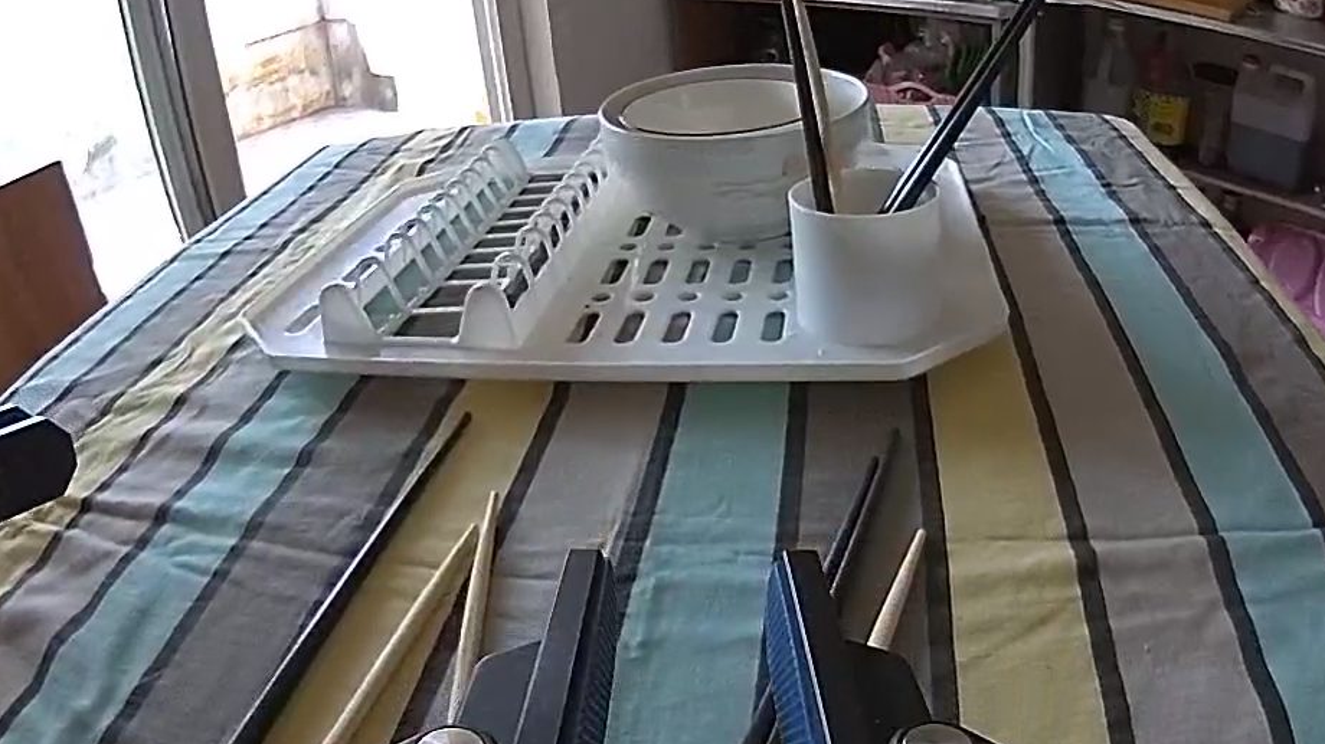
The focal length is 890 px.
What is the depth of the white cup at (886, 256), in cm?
38.3
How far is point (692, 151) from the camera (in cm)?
44.1
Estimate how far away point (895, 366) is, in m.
0.353
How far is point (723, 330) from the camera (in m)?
0.418
